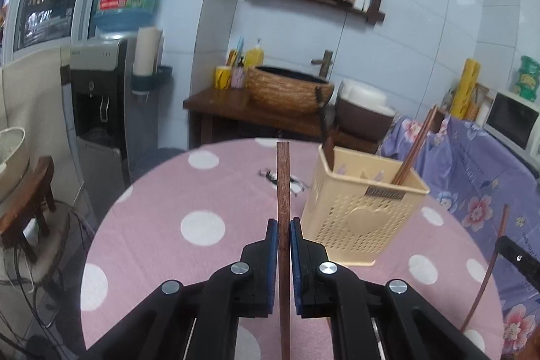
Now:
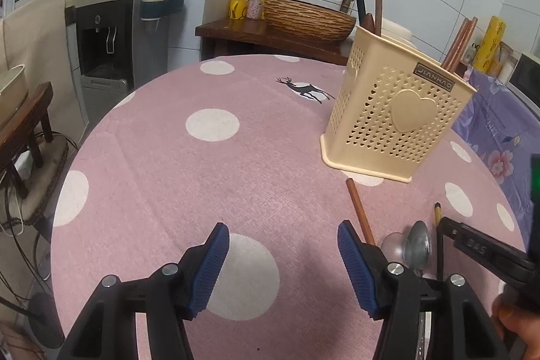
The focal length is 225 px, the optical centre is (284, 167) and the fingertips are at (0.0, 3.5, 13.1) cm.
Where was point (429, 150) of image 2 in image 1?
[388, 240]
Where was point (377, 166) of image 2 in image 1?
[341, 259]
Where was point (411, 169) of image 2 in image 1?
[373, 256]
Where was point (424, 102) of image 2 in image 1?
[375, 213]
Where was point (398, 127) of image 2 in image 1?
[355, 232]
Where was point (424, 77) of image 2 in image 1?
[375, 195]
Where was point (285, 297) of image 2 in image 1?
out of view
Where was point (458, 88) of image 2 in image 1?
[409, 196]
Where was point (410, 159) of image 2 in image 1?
[369, 251]
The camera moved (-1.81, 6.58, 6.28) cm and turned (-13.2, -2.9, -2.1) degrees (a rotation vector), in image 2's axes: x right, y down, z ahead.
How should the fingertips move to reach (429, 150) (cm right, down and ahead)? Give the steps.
Same point in image 1: (388, 240)
Lens distortion: too large to triangulate
Depth ≈ 23.3 cm
Right of the camera ≈ 17.7 cm
Down from the camera ≈ -2.1 cm
From the fingertips = (right, down, depth) - fingertips = (17.7, -2.1, 23.3) - (0.0, 3.5, 13.1) = (17.7, -5.6, 10.2) cm
Between the fingers? no
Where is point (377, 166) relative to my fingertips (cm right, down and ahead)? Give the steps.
Same point in image 1: (341, 259)
Lens distortion: too large to triangulate
Depth ≈ 25.8 cm
Right of the camera ≈ 11.3 cm
Down from the camera ≈ -0.1 cm
From the fingertips = (right, down, depth) - fingertips = (11.3, -0.1, 25.8) - (0.0, 3.5, 13.1) = (11.3, -3.6, 12.7) cm
Between the fingers? no
